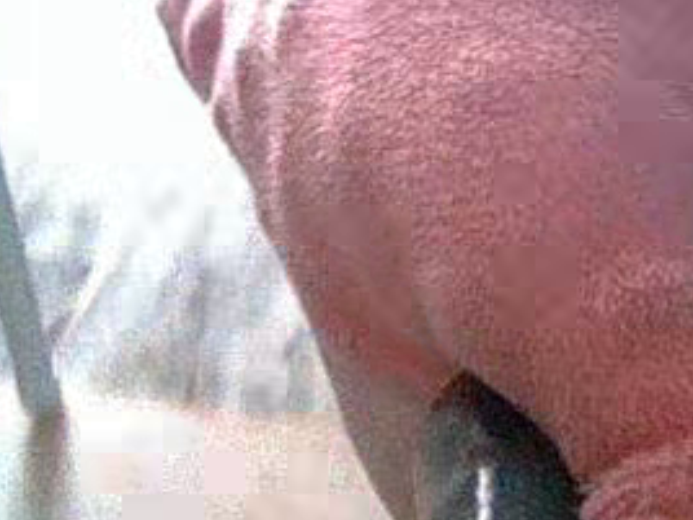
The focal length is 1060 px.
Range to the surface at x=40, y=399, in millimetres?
The depth is 633 millimetres.
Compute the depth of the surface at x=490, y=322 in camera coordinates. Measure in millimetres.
The depth is 73 millimetres.
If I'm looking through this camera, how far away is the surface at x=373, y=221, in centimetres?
8.6 centimetres or so.
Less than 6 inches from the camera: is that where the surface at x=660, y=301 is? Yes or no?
Yes
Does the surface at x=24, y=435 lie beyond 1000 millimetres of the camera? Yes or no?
No
